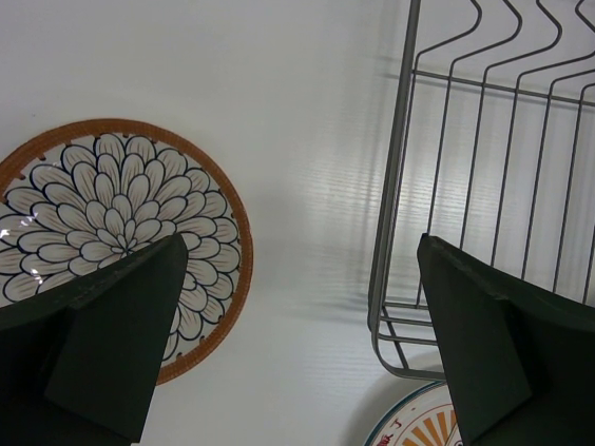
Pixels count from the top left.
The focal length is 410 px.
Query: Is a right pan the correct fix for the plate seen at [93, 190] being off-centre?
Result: no
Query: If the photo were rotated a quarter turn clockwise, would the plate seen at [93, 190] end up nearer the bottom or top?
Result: top
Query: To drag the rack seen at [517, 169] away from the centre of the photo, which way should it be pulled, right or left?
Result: right
